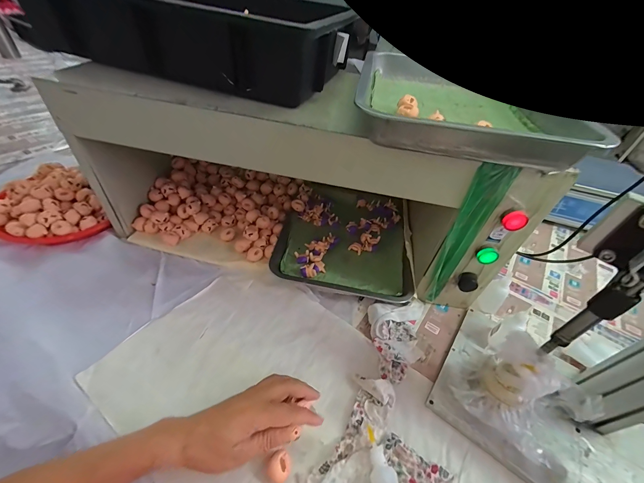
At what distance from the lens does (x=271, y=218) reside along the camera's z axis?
1.912 ft

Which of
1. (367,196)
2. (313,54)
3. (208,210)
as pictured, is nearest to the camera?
(313,54)

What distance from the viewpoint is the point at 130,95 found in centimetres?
45.5

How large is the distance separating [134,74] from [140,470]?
53.1 centimetres

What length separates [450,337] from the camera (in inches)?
18.45

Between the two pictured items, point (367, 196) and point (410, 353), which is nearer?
point (410, 353)

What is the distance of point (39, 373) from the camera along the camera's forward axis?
36.8 cm

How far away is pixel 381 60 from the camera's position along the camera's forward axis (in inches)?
20.01

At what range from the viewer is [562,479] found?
334 millimetres

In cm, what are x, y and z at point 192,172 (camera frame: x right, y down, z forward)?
(-29.0, -15.5, 63.0)

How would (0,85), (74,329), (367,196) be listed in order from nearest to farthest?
1. (74,329)
2. (367,196)
3. (0,85)

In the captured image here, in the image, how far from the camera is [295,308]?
0.474 m

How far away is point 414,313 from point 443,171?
24.9 centimetres

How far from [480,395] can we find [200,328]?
1.351ft

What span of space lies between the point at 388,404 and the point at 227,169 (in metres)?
0.567

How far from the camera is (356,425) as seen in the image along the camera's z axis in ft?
1.180

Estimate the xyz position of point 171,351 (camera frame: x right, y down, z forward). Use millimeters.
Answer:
(-218, 160, 407)

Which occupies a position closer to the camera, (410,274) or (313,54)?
(313,54)

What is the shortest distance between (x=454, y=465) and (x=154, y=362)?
16.32 inches

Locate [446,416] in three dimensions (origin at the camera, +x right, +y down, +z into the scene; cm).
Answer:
(16.6, 23.4, 37.5)

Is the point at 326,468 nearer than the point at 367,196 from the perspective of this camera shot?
Yes

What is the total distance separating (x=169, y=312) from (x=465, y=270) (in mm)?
475

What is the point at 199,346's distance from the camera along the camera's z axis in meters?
0.417
